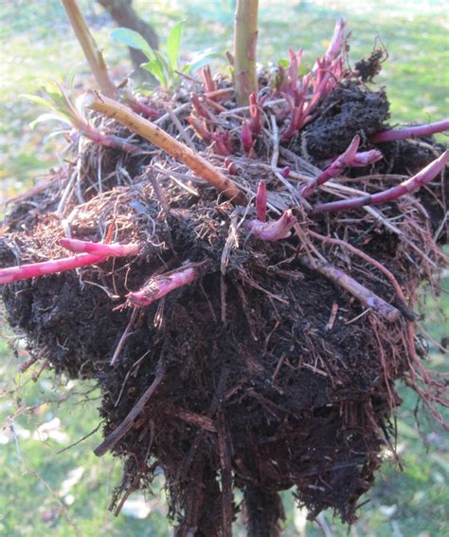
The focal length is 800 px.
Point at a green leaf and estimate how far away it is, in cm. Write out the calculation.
Location: (174, 45)
Edges: (171, 68), (178, 23)
Apparent size = √((178 - 171)² + (68 - 23)²) = 46 px
True size ≈ 2.8 cm
Distance = focal length · true size / apparent size = 800 · 2.8 / 46 = 48.7 cm
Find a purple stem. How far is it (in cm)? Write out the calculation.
Location: (161, 287)
Edges: (128, 303), (196, 269)
Apparent size = √((196 - 128)² + (303 - 269)²) = 76 px
True size ≈ 3.2 cm
Distance = focal length · true size / apparent size = 800 · 3.2 / 76 = 33.7 cm
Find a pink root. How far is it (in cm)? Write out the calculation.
Location: (99, 248)
Edges: (60, 243), (138, 251)
Apparent size = √((138 - 60)² + (251 - 243)²) = 78 px
True size ≈ 3.4 cm
Distance = focal length · true size / apparent size = 800 · 3.4 / 78 = 34.9 cm
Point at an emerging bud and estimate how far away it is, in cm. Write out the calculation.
Location: (273, 228)
Edges: (252, 232), (296, 221)
Apparent size = √((296 - 252)² + (232 - 221)²) = 45 px
True size ≈ 2.0 cm
Distance = focal length · true size / apparent size = 800 · 2.0 / 45 = 35.6 cm
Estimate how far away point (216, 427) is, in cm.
38.0
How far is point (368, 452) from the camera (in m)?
0.398
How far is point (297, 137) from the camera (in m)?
0.442
